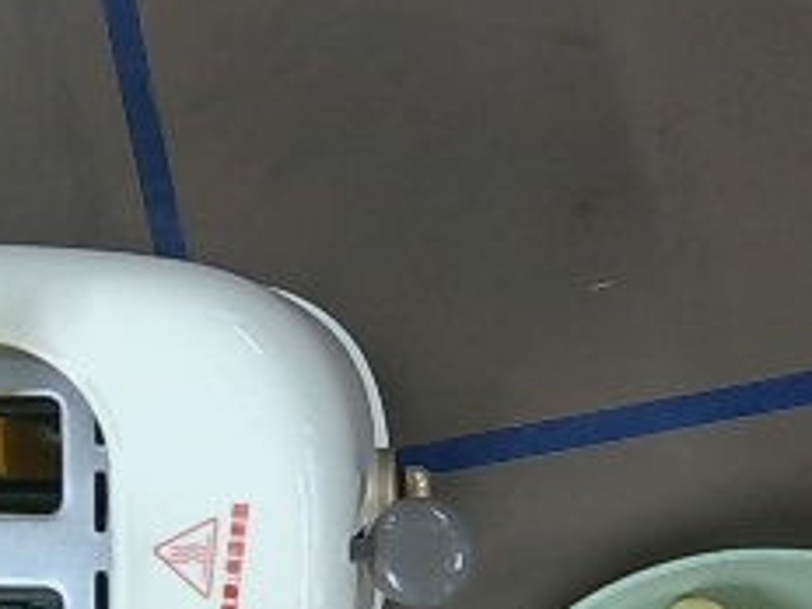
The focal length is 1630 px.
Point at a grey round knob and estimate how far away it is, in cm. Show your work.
Position in the image: (418, 540)
Opposite edges: (380, 515), (454, 589)
Size in the image = sqrt((454 - 380)^2 + (589 - 515)^2) = 105 px
Real size: about 2.3 cm
Depth = focal length * real size / size in the image = 1630 * 2.3 / 105 = 35.7 cm
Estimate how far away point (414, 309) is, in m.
0.501
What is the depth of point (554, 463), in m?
0.505
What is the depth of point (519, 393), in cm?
50.3
